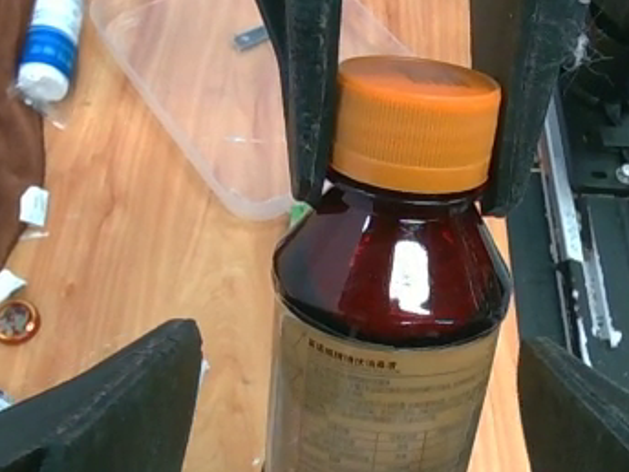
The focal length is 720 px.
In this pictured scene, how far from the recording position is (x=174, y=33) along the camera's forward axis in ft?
1.74

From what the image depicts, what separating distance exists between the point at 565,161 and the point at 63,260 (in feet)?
1.08

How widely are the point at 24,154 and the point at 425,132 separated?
402mm

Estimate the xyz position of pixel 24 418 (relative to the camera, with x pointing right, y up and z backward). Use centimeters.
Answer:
(-3.7, -2.4, -9.4)

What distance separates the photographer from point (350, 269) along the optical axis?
117mm

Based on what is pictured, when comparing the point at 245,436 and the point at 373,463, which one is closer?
the point at 373,463

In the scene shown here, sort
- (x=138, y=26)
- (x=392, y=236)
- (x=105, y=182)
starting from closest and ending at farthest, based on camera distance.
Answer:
1. (x=392, y=236)
2. (x=105, y=182)
3. (x=138, y=26)

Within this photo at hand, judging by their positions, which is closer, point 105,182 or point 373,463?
point 373,463

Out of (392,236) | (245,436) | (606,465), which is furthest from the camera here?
(245,436)

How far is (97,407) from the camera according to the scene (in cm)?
9.8

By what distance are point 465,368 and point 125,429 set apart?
55 millimetres

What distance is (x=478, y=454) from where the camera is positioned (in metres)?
0.37

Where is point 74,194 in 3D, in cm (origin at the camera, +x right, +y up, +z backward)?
(-14.8, 2.5, -45.2)

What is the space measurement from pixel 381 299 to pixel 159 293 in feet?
1.05

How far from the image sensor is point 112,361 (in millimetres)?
119

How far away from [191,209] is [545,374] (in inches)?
13.83

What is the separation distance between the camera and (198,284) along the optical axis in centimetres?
42.2

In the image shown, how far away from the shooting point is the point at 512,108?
11.7cm

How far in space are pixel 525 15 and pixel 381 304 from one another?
0.167 ft

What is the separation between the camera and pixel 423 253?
0.380 ft

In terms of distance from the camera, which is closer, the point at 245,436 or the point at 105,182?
the point at 245,436

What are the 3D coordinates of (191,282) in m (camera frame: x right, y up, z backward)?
(-0.071, -0.027, -0.422)

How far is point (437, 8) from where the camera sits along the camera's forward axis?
0.56 metres
